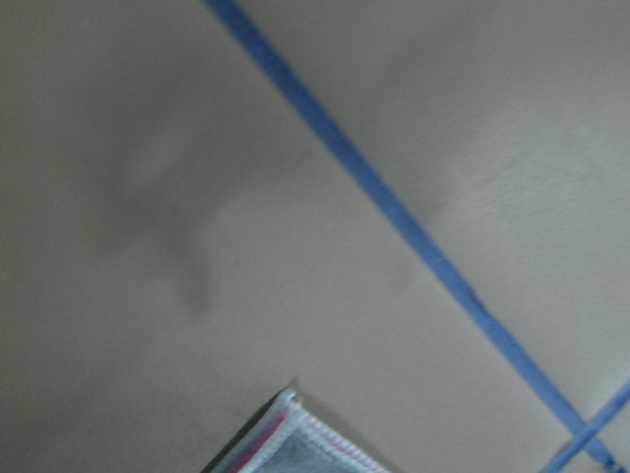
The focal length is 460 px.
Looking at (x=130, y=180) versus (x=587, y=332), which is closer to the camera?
(x=130, y=180)

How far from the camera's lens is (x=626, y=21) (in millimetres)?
221

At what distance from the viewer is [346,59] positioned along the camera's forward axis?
0.200 m

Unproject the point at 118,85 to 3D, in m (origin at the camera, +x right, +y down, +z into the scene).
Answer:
(-0.080, -0.062, 0.186)

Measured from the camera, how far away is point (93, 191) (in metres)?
0.189

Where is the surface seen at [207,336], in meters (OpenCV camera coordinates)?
(-0.048, 0.044, 0.205)

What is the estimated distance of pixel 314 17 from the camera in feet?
0.640

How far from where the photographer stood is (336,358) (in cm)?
21.7

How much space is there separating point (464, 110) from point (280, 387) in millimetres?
155

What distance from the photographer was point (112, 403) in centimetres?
20.1

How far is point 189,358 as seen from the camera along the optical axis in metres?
0.205

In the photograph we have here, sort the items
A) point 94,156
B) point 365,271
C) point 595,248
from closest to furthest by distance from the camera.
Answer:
point 94,156
point 365,271
point 595,248

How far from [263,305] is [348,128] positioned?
0.089 meters

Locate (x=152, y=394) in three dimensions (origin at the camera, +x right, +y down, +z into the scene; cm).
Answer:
(-7.3, 6.9, 20.4)

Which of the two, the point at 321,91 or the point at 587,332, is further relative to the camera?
the point at 587,332

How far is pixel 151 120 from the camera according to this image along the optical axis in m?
0.190

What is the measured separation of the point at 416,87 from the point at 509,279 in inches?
4.11

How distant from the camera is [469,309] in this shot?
8.92 inches

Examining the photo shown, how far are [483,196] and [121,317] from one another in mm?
174

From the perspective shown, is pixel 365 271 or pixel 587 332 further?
pixel 587 332

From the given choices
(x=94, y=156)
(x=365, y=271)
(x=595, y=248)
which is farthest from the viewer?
(x=595, y=248)

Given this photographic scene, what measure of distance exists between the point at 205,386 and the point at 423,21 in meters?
0.191

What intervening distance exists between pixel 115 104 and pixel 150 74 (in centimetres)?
1.9
